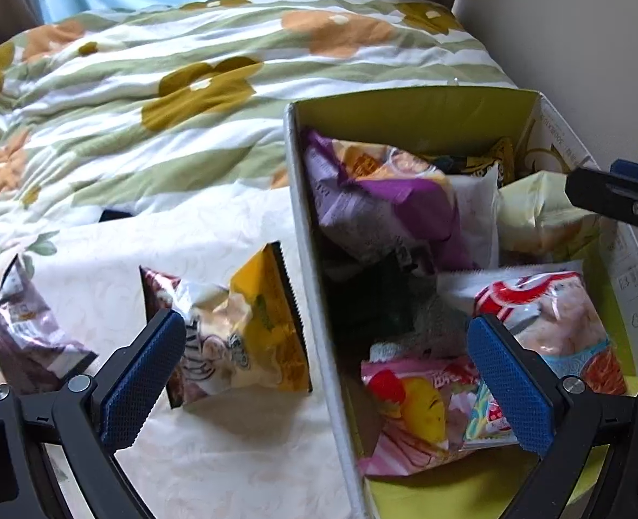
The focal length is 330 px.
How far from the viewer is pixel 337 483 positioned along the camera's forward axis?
0.229m

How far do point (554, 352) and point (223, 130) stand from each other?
61.1 centimetres

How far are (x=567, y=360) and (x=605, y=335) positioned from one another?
3.2 cm

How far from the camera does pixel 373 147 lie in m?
0.224

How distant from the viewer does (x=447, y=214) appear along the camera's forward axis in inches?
7.35

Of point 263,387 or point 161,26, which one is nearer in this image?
point 263,387

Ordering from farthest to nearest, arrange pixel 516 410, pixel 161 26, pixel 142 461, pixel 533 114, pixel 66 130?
pixel 161 26, pixel 66 130, pixel 533 114, pixel 142 461, pixel 516 410

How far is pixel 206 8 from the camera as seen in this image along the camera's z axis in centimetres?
78.7

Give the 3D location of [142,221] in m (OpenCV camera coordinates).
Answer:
(-0.192, -0.037, 0.327)

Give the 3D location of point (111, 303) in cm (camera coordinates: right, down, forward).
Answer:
(-20.2, 4.9, 28.1)

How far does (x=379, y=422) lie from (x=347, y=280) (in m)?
0.120

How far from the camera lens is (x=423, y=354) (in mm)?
207

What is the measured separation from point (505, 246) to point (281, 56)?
2.300ft

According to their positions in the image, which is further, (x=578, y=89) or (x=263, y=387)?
(x=578, y=89)

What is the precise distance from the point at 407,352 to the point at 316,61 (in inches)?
28.29

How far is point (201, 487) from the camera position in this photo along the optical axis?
221mm

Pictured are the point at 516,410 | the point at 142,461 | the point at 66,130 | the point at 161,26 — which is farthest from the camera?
the point at 161,26

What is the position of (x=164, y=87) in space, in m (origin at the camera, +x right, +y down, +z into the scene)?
(-0.366, -0.388, 0.643)

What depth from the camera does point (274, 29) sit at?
27.55 inches

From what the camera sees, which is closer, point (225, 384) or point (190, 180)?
point (225, 384)

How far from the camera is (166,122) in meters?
0.597

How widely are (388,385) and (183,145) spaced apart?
1.844 feet

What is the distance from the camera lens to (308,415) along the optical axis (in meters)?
0.254
